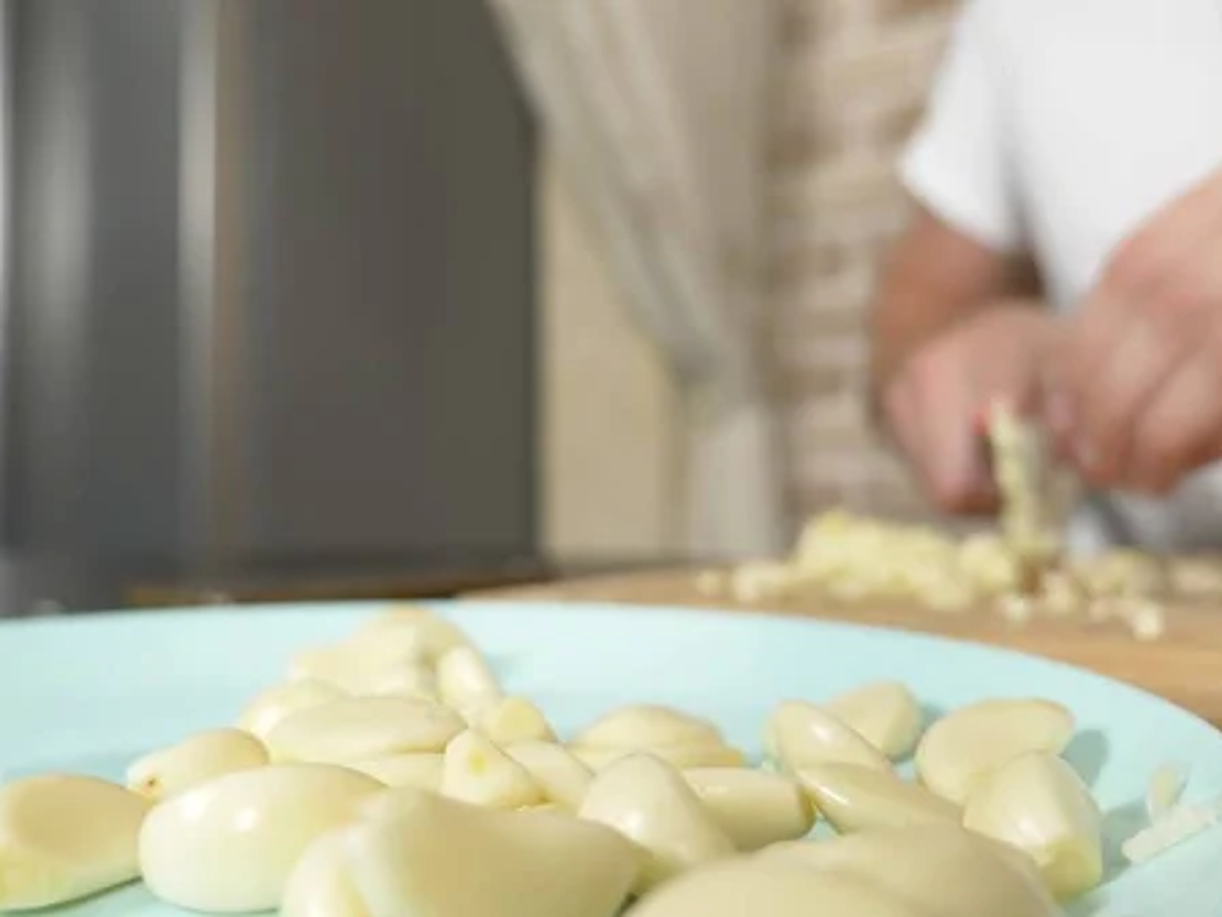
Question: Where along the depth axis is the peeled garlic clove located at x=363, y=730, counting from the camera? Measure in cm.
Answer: 31.1 cm

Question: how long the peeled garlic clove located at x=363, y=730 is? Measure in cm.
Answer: 2.8 cm

